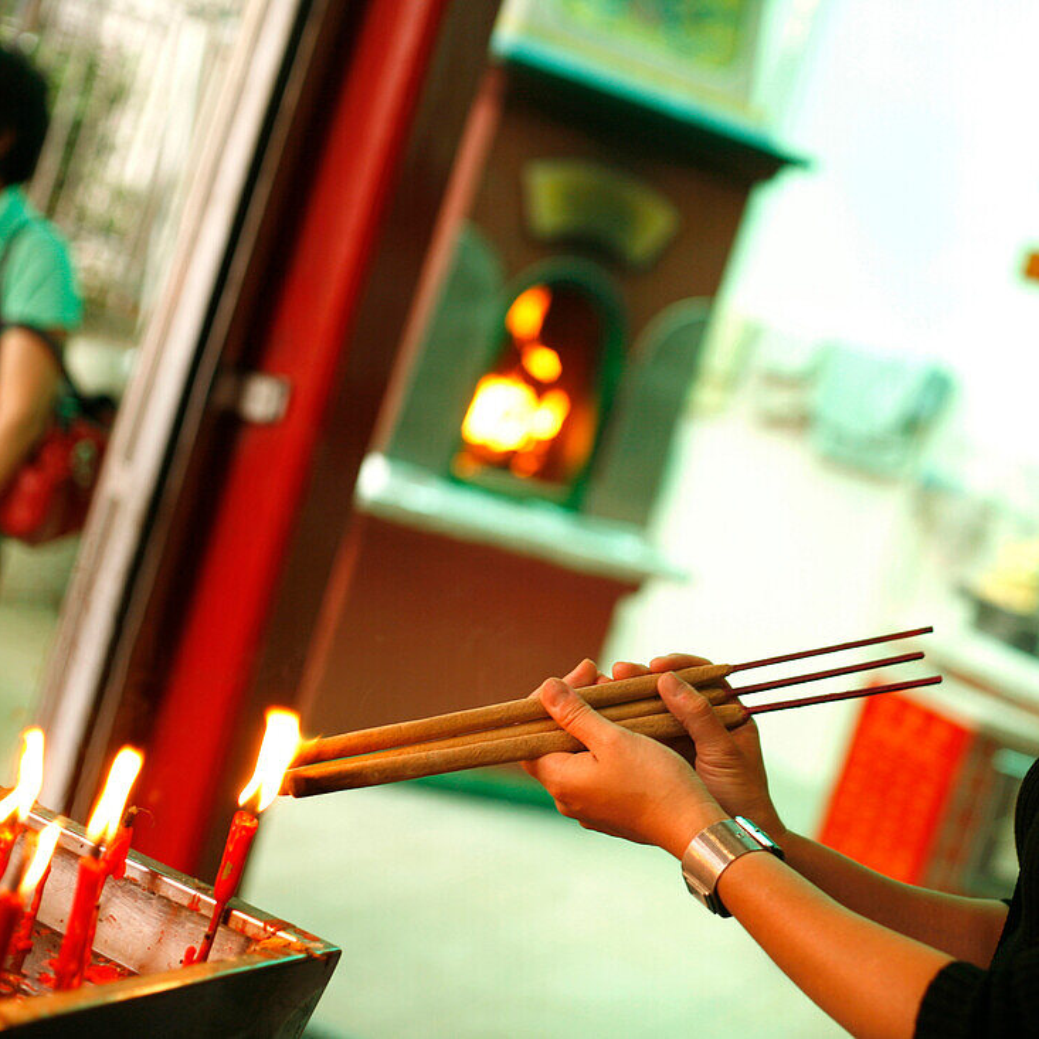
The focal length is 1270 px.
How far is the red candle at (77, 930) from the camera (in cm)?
98.1
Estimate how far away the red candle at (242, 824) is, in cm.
105.2
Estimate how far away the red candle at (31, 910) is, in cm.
101.9
